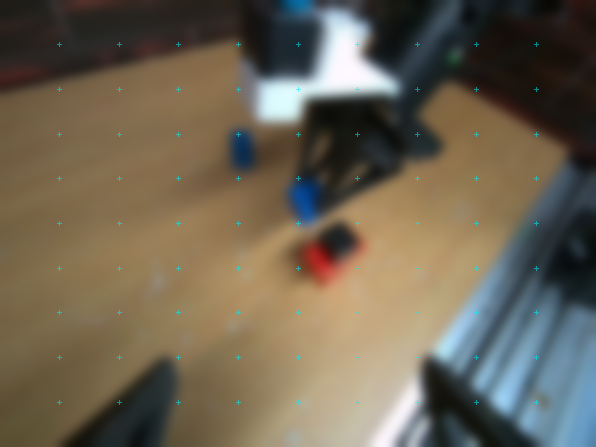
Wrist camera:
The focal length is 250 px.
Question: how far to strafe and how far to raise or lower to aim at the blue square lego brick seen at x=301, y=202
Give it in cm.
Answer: right: 1.0 and up: 0.5

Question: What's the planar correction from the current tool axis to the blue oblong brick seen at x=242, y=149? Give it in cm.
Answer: left: 7.5 and up: 1.1

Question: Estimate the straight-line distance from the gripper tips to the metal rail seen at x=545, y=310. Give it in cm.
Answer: 41.4

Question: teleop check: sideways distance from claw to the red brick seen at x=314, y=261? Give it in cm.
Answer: right: 2.5

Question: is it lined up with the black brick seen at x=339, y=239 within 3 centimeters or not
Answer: No.

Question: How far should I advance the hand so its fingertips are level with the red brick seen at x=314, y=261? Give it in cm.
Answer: 15.4

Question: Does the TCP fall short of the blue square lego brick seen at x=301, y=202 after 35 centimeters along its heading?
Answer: No.

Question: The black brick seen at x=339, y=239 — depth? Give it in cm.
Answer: 24.9

